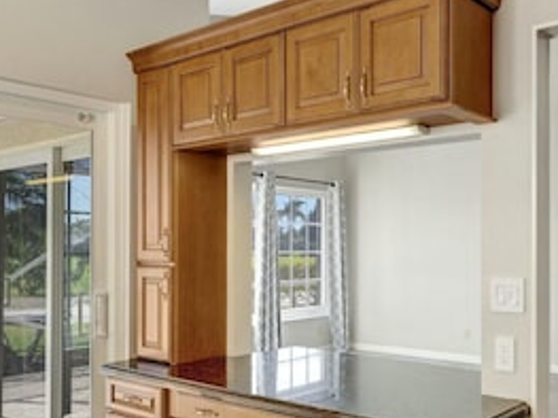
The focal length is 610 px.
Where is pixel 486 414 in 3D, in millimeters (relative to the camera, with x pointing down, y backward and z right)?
(742, -2095, 753)

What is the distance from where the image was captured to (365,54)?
2.38m

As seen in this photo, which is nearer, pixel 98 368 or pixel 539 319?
pixel 539 319

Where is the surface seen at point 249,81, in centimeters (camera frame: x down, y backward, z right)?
(-57, -286, -11)

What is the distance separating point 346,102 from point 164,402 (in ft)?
5.37

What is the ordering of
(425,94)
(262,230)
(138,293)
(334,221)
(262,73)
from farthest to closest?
1. (334,221)
2. (262,230)
3. (138,293)
4. (262,73)
5. (425,94)

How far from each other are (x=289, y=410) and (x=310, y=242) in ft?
18.3

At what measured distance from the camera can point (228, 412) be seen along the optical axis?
8.67ft

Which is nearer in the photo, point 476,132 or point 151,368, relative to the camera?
point 476,132

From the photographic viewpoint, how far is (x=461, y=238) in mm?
7242

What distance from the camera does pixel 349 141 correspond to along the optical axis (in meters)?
2.79

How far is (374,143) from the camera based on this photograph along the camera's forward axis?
2.79 m

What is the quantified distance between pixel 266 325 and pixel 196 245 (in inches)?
141

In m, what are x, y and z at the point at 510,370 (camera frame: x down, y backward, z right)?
(0.63, -2.27, 0.91)

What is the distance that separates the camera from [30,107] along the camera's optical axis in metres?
3.25

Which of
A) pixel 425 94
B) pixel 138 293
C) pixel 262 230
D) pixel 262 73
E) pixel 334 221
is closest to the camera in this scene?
pixel 425 94

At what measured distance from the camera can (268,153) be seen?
10.7 ft

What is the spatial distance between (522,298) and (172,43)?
2095mm

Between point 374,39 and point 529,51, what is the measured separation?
599mm

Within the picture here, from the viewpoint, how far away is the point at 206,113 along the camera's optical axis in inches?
120

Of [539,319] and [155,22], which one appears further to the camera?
[155,22]

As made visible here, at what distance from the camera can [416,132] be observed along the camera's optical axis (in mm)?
2544

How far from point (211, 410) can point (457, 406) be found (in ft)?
3.59
